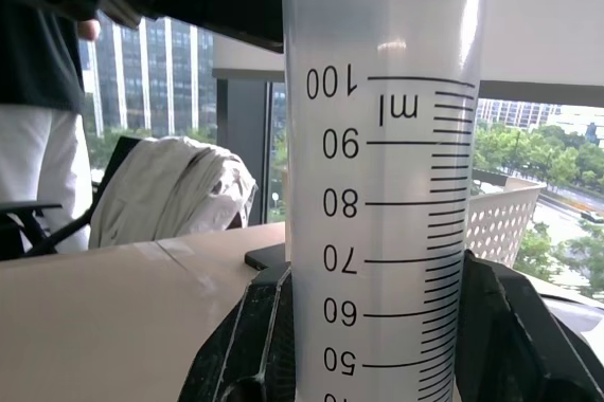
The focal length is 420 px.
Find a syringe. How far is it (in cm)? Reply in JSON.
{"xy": [382, 71], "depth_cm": 6.8}
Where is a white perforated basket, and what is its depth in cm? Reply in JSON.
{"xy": [499, 216], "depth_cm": 37.2}
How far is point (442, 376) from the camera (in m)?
0.087
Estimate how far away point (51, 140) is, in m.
1.113
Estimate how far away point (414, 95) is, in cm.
6.9
